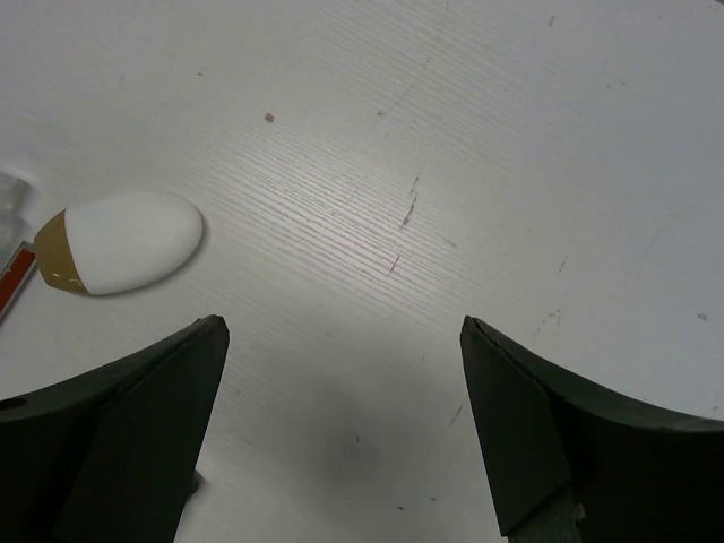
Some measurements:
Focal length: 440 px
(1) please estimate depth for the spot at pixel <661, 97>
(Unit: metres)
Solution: Around 0.294m
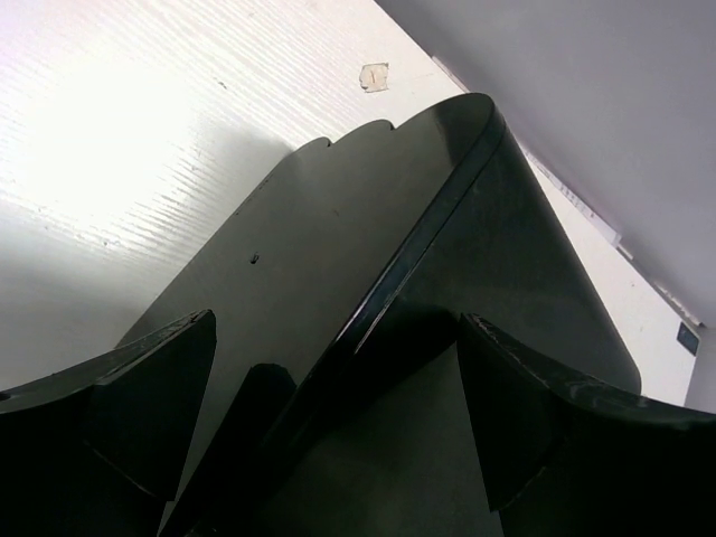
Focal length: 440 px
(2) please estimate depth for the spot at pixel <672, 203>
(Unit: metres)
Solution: Around 0.477m
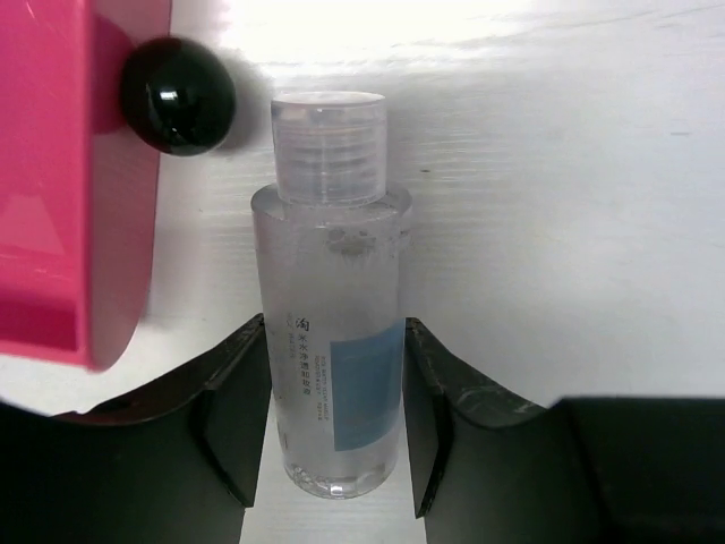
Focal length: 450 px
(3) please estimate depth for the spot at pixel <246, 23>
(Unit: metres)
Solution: Around 0.130m
